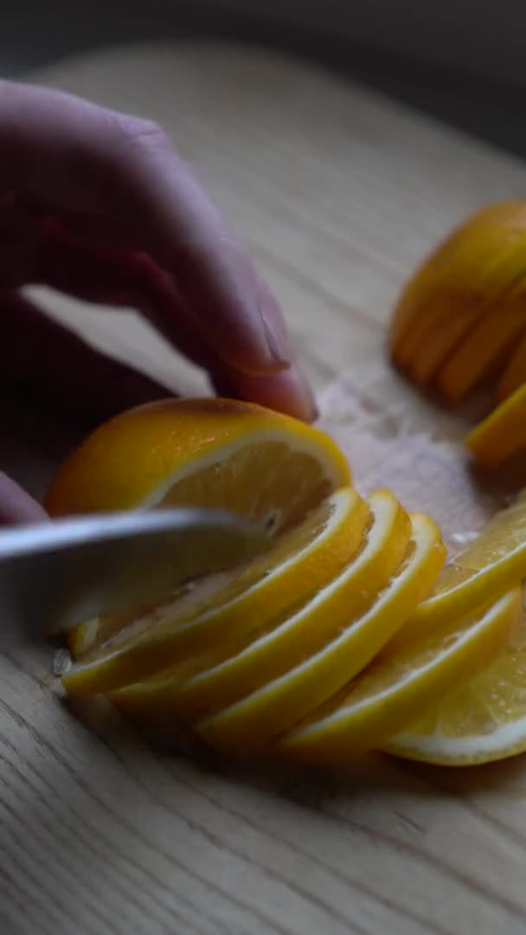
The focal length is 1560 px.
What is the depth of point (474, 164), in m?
0.454
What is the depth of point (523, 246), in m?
0.372
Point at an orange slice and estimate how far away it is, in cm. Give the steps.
Position in the image: (237, 599)
Edges: (74, 694), (369, 515)
Span in the image = √((369 − 74)² + (694 − 515)²) = 345 px
Real span ≈ 6.8 cm
Distance = focal length × real span / span in the image = 1560 × 6.8 / 345 = 30.7 cm
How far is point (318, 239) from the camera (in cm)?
42.9
